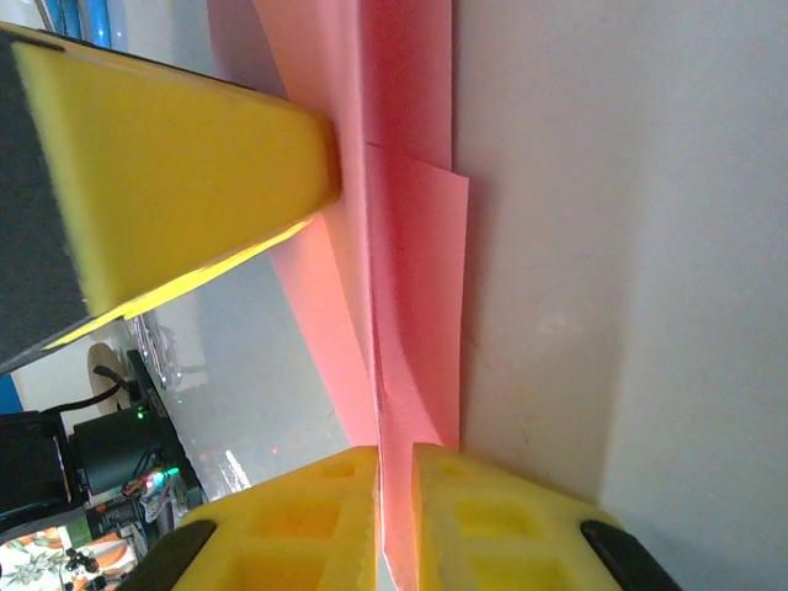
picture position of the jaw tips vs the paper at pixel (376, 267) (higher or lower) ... Lower.
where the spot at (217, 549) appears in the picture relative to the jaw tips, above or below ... Below.
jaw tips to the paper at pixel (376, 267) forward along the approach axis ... 0.02 m.
